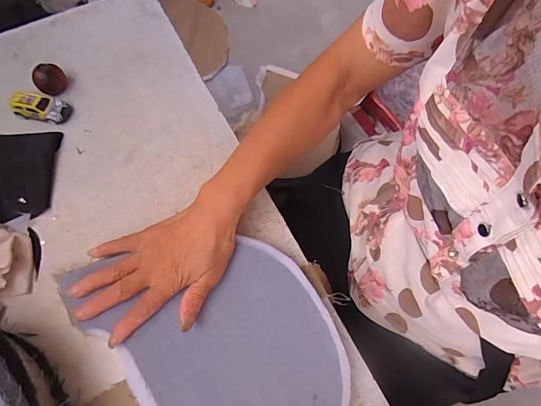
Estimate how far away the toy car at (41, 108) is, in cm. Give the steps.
Edges: (9, 102), (72, 113)
Physical span ≈ 7.7 cm
Span in pixels = √((72 − 9)² + (113 − 102)²) = 64 px
Focal length ≈ 360 px
Depth = focal length × physical span ÷ span in pixels = 360 × 7.7 ÷ 64 = 43.3 cm
